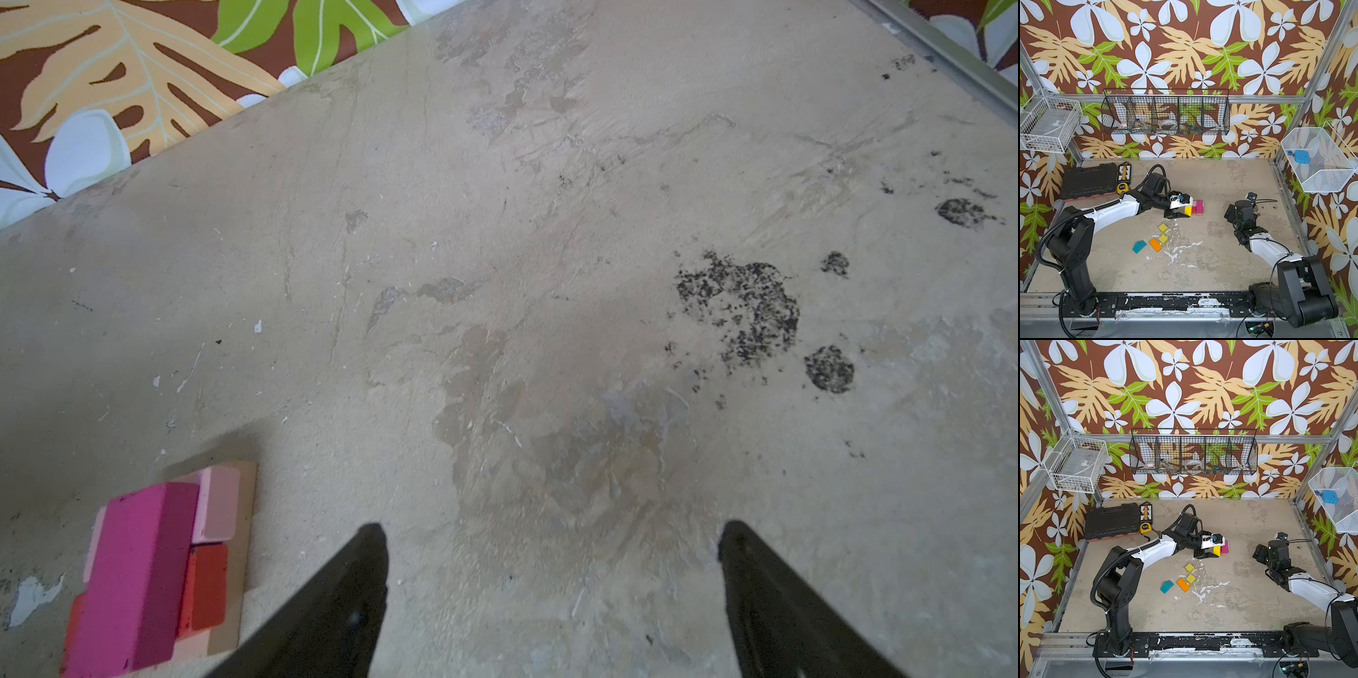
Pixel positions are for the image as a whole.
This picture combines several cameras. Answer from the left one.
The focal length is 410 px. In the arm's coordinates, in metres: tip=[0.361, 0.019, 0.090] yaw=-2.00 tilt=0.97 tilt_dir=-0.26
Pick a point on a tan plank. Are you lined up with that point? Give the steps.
Tan plank: pixel (247, 520)
Going straight down, the gripper lands at: (593, 543)
Error right in the picture: about -0.170 m
Error up in the picture: about 0.010 m
Picture right, in the arm's axes = (cos(yaw), sin(yaw)) = (cos(-2.00), sin(-2.00)) = (-0.416, -0.909)
Picture up, in the arm's axes = (-sin(yaw), cos(yaw)) = (0.909, -0.416)
Move = error right * picture right + error up * picture up = -0.170 * (-0.416, -0.909) + 0.010 * (0.909, -0.416) = (0.080, 0.150) m
Target = tip + move = (0.361, 0.019) + (0.080, 0.150) = (0.441, 0.169) m
Length of the move = sqrt(0.080^2 + 0.150^2) = 0.170 m
Lined up (within 0.02 m)? 0.170 >= 0.02, so no
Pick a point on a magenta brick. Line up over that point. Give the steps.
Magenta brick: pixel (132, 575)
Going straight down, the gripper lands at: (593, 543)
Error right in the picture: about -0.173 m
Error up in the picture: about -0.009 m
Picture right, in the arm's axes = (cos(yaw), sin(yaw)) = (cos(-2.00), sin(-2.00)) = (-0.416, -0.909)
Picture up, in the arm's axes = (-sin(yaw), cos(yaw)) = (0.909, -0.416)
Move = error right * picture right + error up * picture up = -0.173 * (-0.416, -0.909) + (-0.009) * (0.909, -0.416) = (0.064, 0.161) m
Target = tip + move = (0.361, 0.019) + (0.064, 0.161) = (0.425, 0.180) m
Length of the move = sqrt(0.064^2 + 0.161^2) = 0.173 m
Lined up before moving (within 0.02 m)? 0.173 >= 0.02, so no
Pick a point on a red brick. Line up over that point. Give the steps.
Red brick: pixel (211, 581)
Going straight down, the gripper lands at: (593, 543)
Error right in the picture: about -0.161 m
Error up in the picture: about -0.012 m
Picture right, in the arm's axes = (cos(yaw), sin(yaw)) = (cos(-2.00), sin(-2.00)) = (-0.416, -0.909)
Picture up, in the arm's axes = (-sin(yaw), cos(yaw)) = (0.909, -0.416)
Move = error right * picture right + error up * picture up = -0.161 * (-0.416, -0.909) + (-0.012) * (0.909, -0.416) = (0.056, 0.151) m
Target = tip + move = (0.361, 0.019) + (0.056, 0.151) = (0.417, 0.170) m
Length of the move = sqrt(0.056^2 + 0.151^2) = 0.161 m
Lined up before moving (within 0.02 m)? 0.161 >= 0.02, so no
